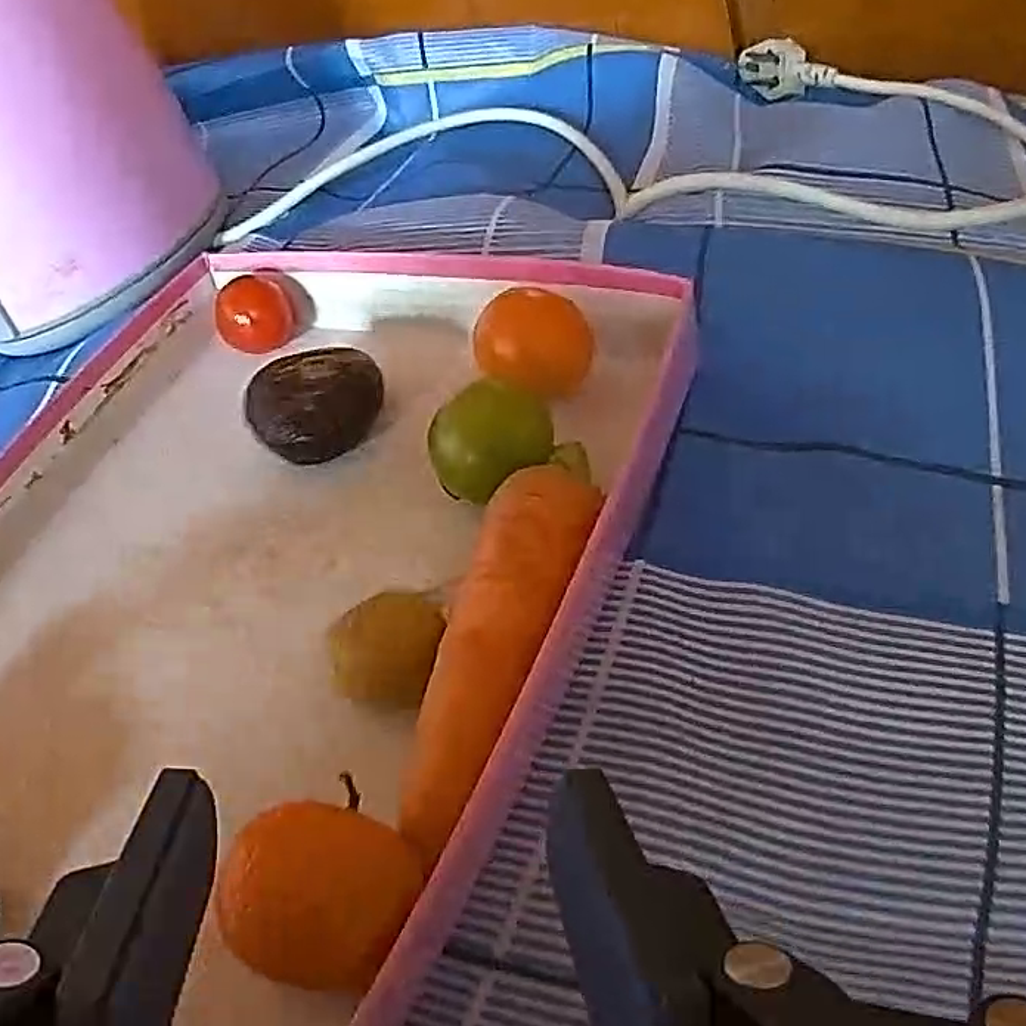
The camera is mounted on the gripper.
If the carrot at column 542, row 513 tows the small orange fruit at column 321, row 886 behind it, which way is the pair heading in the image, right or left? right
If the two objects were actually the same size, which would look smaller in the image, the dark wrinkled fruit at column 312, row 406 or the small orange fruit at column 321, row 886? the dark wrinkled fruit
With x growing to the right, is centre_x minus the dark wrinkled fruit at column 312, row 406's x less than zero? no
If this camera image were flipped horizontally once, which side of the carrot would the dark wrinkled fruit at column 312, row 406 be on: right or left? right
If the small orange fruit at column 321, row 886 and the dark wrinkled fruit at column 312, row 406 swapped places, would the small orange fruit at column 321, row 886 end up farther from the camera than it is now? yes
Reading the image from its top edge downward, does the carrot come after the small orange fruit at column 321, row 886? no
